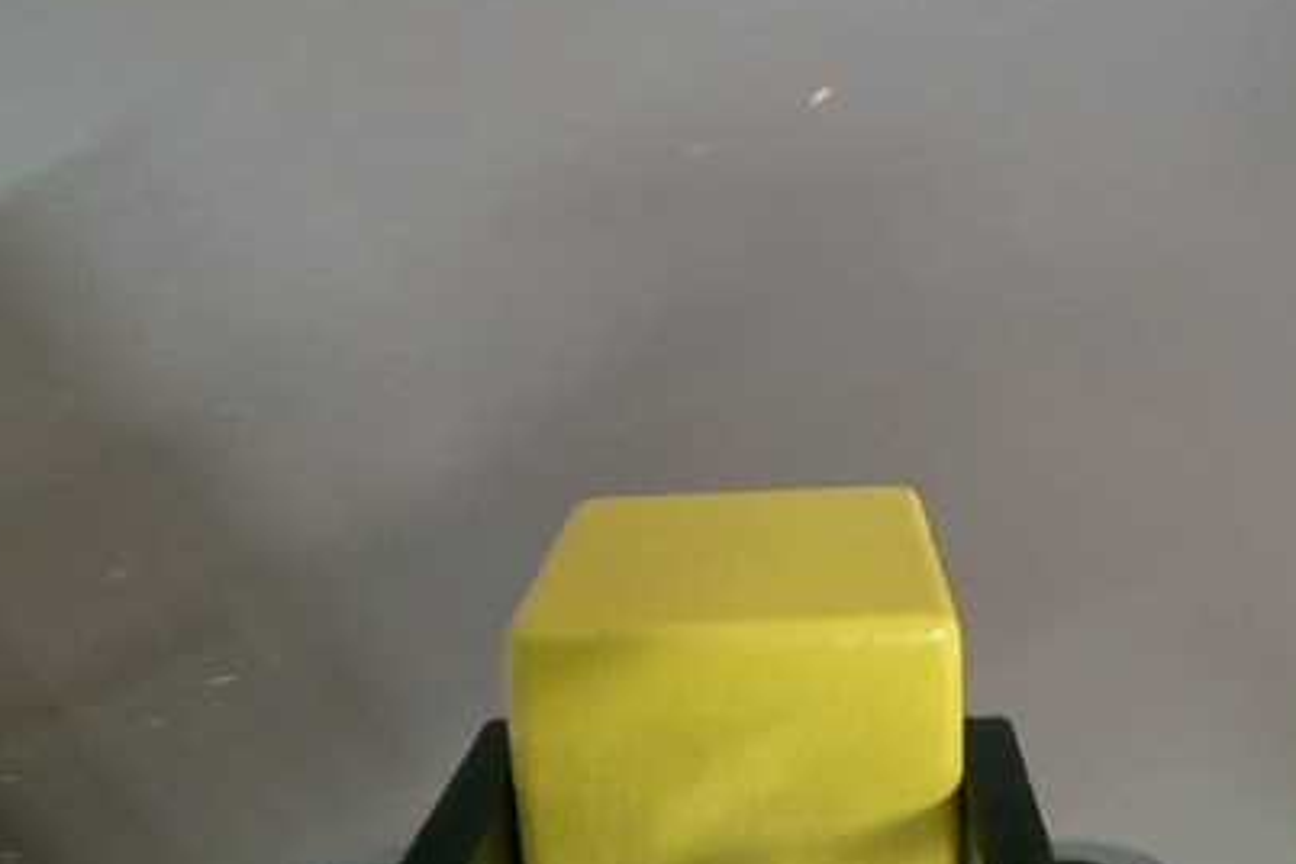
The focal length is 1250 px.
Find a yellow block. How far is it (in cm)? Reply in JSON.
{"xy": [733, 665], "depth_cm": 13.2}
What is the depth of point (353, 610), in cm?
46.1
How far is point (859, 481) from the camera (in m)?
0.456
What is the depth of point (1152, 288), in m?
0.439
